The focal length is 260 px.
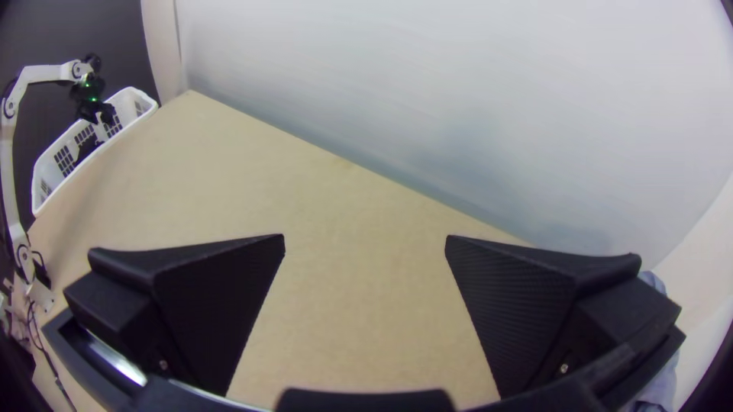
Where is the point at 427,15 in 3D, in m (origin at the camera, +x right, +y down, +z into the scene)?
(0.107, -0.283, 0.396)

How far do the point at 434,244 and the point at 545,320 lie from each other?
1.234ft

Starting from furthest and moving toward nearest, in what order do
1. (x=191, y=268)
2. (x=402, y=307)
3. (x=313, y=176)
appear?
(x=313, y=176) → (x=402, y=307) → (x=191, y=268)

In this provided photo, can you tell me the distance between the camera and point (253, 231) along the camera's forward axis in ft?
1.24

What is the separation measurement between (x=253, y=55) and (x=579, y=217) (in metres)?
0.95

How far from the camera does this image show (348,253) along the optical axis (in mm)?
378

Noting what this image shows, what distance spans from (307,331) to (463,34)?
517mm

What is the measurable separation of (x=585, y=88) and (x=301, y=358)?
59.8 cm

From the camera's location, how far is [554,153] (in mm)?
419

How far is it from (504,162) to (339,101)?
397mm

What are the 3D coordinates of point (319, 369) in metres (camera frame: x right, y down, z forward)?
(-0.058, 0.238, 0.251)

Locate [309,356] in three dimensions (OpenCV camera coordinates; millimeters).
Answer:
(-71, 225, 262)

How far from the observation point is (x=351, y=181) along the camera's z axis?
484mm

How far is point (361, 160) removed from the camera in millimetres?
683

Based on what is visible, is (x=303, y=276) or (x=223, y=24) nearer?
(x=303, y=276)

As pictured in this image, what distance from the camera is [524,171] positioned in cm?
47.7

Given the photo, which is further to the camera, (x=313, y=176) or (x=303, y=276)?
(x=313, y=176)

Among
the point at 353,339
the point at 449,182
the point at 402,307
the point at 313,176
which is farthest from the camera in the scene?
the point at 449,182

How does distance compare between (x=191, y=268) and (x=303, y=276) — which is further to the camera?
(x=303, y=276)

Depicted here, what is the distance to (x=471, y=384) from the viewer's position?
0.24m

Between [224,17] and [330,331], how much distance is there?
2.770 feet

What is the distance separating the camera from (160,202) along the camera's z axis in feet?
1.23

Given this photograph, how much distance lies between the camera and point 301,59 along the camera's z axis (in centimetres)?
58.0
